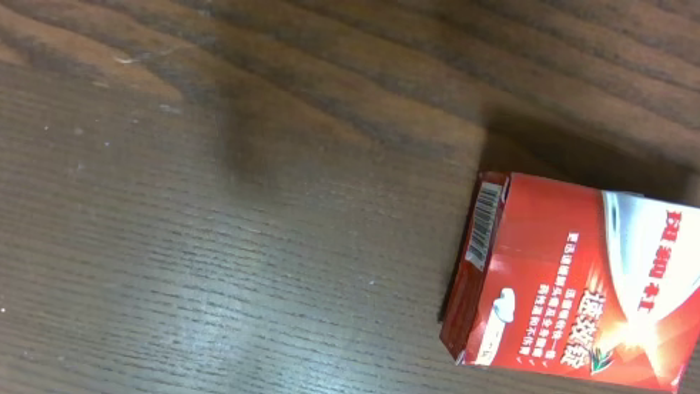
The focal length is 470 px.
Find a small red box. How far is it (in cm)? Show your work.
Pixel: (593, 264)
Edge pixels: (574, 377), (607, 192)
Span in the image = √((607 - 574)² + (377 - 192)²) = 188 px
Physical span ≈ 6.7 cm
Distance = focal length × physical span / span in the image = 470 × 6.7 / 188 = 16.8 cm
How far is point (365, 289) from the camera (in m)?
0.196
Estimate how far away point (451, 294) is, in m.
0.192
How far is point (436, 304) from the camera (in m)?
0.198
